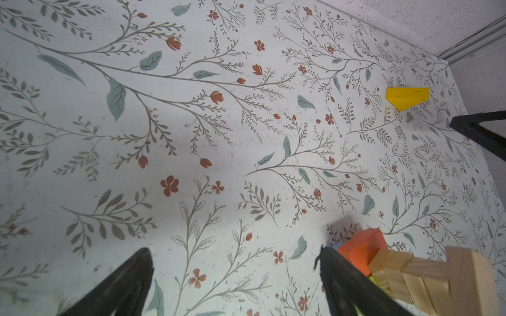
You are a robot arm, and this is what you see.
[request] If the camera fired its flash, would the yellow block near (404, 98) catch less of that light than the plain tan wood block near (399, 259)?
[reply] Yes
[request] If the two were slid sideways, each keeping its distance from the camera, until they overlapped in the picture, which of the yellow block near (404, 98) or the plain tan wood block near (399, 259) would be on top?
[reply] The plain tan wood block
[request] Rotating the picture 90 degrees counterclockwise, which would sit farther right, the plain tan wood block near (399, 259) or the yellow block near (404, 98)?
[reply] The plain tan wood block
